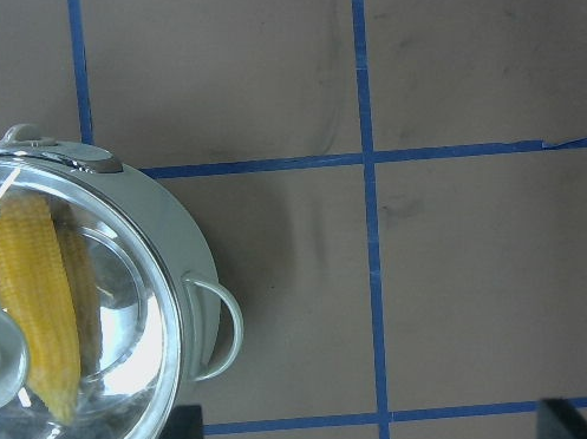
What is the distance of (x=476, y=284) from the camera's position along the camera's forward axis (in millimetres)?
480

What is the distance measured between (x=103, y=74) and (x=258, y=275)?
21.9 cm

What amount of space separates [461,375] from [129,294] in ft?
0.981

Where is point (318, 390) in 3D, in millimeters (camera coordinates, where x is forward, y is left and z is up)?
(500, -23, -155)

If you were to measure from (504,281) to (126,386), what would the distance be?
1.071 feet

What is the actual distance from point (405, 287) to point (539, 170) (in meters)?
0.156

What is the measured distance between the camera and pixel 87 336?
43.4cm

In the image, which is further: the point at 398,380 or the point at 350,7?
the point at 398,380

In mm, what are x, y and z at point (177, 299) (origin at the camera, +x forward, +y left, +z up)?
(357, 74, -51)

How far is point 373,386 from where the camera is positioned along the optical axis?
49.7cm

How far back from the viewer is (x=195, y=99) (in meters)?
0.476

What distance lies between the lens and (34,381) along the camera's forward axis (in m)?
0.403

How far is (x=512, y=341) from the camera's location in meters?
0.484

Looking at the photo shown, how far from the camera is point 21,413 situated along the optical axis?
16.08 inches

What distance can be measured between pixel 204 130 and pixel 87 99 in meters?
0.104

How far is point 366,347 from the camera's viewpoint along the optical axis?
1.617 feet

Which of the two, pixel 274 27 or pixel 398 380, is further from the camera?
pixel 398 380

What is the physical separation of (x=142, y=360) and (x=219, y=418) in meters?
0.115

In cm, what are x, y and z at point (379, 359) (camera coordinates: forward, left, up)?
(49.3, -7.8, -12.7)

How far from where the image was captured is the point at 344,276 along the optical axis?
0.487 meters
